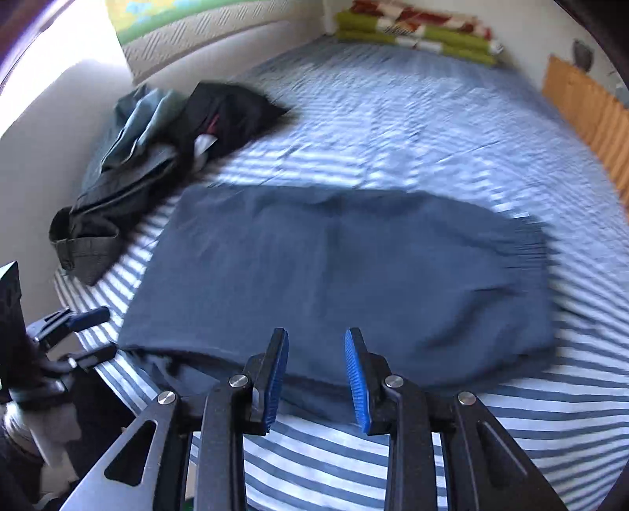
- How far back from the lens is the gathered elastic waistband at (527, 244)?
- That's 20.7 centimeters.
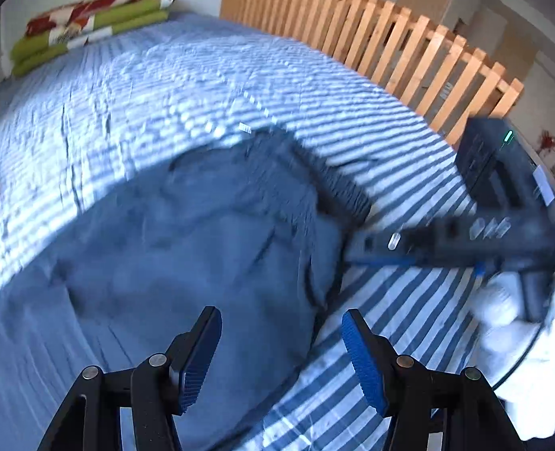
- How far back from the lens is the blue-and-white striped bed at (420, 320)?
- That's 21.4 centimeters.
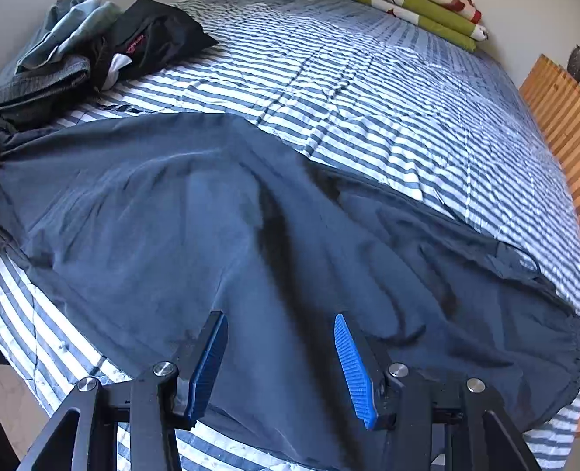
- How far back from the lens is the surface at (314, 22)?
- That's 56.4 centimeters.
